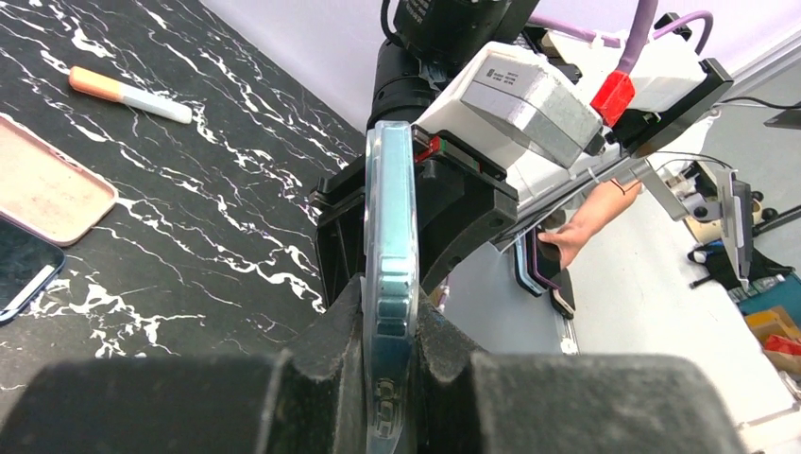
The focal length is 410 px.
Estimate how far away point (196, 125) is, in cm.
50.2
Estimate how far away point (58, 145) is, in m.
0.374
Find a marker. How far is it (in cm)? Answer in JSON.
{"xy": [127, 95], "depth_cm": 43.6}
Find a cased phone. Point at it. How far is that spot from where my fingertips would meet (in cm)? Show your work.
Where the fingertips would meet: at (386, 279), depth ≈ 14.9 cm
Cased phone: at (390, 218), depth ≈ 9.3 cm
Ahead = object depth - fingertip depth = 9.3 - 14.9 = -5.6 cm
Right of the fingertips ≈ 0.2 cm
Down from the fingertips ≈ -2.0 cm
Straight-line distance = √(ahead² + right² + down²) = √((-5.6)² + 0.2² + (-2.0)²) = 5.9 cm
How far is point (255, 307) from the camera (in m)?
0.426
